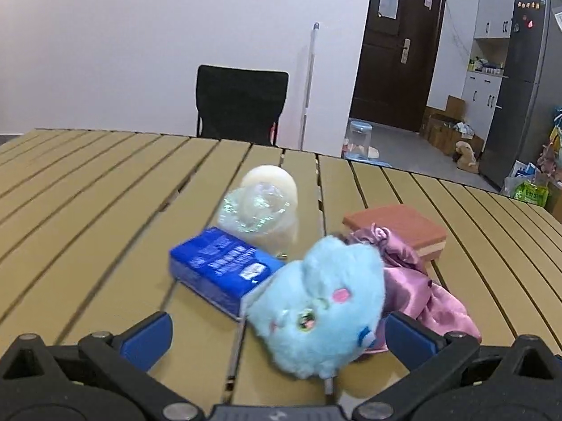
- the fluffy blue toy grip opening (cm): 8.5
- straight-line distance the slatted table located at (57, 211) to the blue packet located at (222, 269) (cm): 23.1
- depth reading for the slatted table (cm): 31.4
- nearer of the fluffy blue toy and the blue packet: fluffy blue toy
